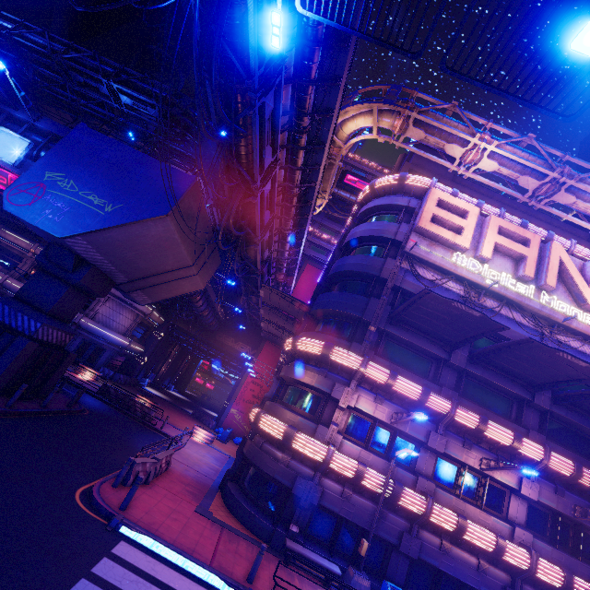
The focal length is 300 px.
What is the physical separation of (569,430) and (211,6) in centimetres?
2532

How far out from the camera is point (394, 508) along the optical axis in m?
14.1

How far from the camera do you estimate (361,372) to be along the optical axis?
50.4 feet

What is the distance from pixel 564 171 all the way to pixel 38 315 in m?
30.5

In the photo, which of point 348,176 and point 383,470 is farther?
point 348,176

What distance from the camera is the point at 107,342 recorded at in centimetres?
3322

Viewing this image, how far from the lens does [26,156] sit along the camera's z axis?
15.0 m

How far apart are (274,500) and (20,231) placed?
139 feet

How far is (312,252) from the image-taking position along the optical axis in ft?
178

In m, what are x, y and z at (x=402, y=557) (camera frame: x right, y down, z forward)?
(4.99, 12.18, 13.70)

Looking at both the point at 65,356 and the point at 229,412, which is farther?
the point at 229,412

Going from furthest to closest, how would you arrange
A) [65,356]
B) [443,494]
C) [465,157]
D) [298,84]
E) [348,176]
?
[348,176], [465,157], [65,356], [443,494], [298,84]

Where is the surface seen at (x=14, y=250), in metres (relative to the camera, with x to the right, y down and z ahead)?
(-33.25, -5.30, 34.94)

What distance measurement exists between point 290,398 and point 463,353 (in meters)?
10.3

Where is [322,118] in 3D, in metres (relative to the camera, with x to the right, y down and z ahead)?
(1.40, -9.09, 15.20)

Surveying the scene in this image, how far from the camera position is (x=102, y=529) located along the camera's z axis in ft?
29.2

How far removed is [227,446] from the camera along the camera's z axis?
30.0 metres

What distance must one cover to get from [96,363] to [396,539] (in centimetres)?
3397

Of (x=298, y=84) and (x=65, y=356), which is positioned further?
(x=65, y=356)

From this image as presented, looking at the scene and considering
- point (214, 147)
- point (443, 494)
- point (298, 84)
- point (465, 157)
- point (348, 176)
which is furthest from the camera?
point (348, 176)

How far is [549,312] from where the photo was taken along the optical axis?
17.4 metres

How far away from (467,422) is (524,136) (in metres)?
17.1

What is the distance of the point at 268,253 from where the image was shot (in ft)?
80.3
